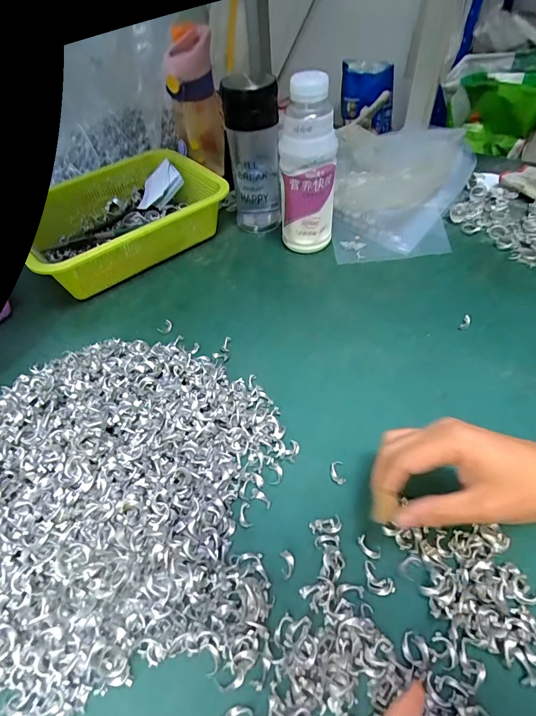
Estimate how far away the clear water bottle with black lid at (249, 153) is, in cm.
51.8
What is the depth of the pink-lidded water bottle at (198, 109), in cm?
60.7
